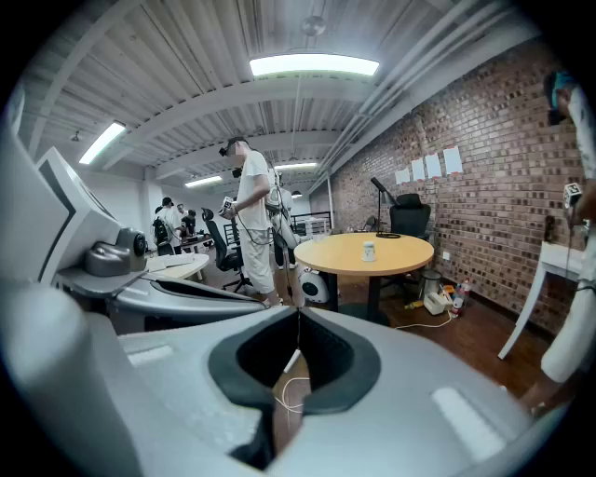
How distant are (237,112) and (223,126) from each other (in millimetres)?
534

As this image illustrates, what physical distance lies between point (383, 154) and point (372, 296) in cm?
266.8

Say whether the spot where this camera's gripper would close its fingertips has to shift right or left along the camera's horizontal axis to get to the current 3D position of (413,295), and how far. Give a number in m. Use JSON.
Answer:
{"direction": "right", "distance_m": 1.341}

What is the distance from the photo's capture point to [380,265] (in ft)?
1.94

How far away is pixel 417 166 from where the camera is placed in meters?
1.53

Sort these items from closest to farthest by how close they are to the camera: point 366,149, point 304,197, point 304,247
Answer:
1. point 304,247
2. point 366,149
3. point 304,197

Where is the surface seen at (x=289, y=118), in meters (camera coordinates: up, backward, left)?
(2.551, -2.483, 0.212)

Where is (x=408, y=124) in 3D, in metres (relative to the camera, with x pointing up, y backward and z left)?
(1.705, -1.437, -1.651)

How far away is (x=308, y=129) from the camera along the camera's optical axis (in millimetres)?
2968

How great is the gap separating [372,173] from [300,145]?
186.6 cm

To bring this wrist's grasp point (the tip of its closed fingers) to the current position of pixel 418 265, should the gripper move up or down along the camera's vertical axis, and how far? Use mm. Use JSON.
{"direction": "down", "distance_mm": 83}

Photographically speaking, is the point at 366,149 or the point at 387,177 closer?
the point at 387,177

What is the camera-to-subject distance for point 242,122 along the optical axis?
92.09 inches

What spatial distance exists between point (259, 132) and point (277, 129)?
42.9cm

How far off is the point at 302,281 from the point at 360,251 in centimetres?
87.5

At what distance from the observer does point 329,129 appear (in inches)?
116.99

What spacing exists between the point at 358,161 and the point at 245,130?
284.9 centimetres

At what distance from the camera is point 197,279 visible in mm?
2427

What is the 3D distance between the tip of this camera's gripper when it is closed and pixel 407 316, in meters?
1.61

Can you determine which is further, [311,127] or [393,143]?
[311,127]

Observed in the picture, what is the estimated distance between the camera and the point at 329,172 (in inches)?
207.45

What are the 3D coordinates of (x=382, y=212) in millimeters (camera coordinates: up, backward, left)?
(496, -2596, -1702)

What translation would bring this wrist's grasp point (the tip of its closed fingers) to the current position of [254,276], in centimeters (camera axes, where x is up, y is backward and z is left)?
(-29.1, -106.8, 38.2)

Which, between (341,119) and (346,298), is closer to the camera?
(346,298)

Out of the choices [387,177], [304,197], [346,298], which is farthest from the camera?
[304,197]

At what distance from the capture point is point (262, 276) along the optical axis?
1.19m

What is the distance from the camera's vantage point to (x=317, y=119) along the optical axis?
2584 millimetres
